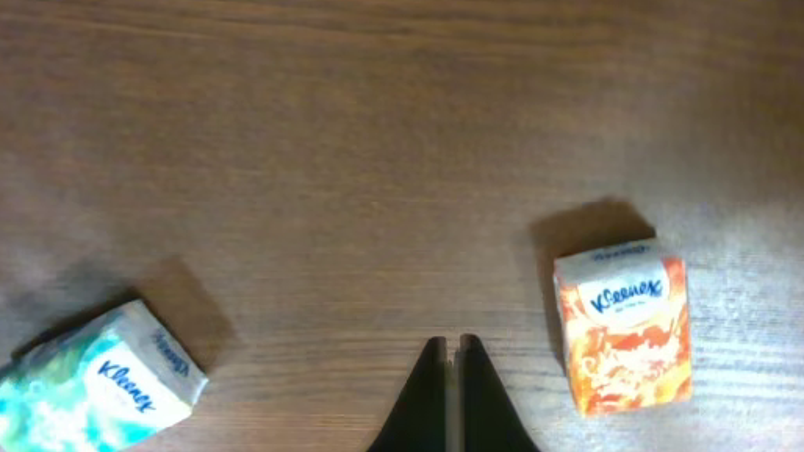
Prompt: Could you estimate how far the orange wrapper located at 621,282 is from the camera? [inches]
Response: 8.4

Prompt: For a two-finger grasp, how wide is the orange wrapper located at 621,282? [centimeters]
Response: 5.3

